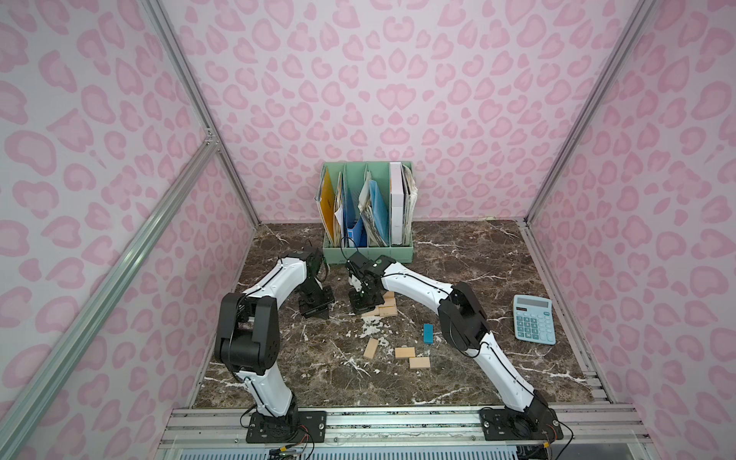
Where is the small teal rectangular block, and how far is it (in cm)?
(429, 329), 91.6 cm
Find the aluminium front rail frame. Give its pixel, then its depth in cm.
(199, 432), 75.2 cm
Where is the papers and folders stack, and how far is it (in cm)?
(358, 210), 95.7 cm
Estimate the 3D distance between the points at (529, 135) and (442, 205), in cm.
40.0
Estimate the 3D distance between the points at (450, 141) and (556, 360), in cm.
77.5
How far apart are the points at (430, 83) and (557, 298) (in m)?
0.846
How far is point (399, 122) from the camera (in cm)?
95.5
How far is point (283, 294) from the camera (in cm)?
58.0
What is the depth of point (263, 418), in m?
0.639
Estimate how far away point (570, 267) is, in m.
1.035
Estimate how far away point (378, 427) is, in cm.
76.1
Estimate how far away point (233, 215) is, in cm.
111.9
